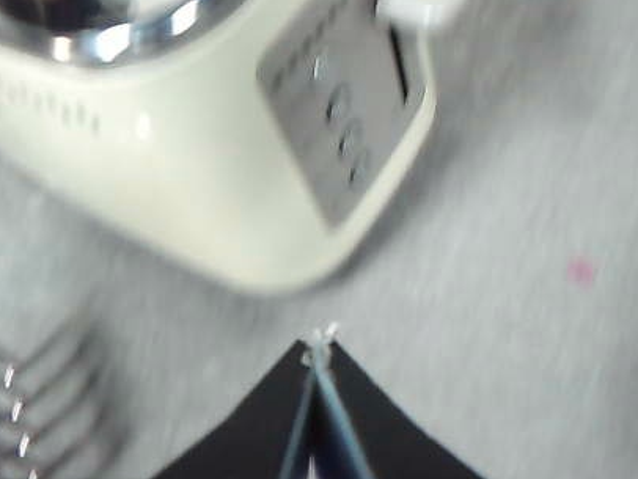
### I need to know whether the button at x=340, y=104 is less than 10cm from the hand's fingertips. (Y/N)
N

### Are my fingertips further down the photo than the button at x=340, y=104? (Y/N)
Y

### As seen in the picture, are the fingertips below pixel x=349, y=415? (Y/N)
N

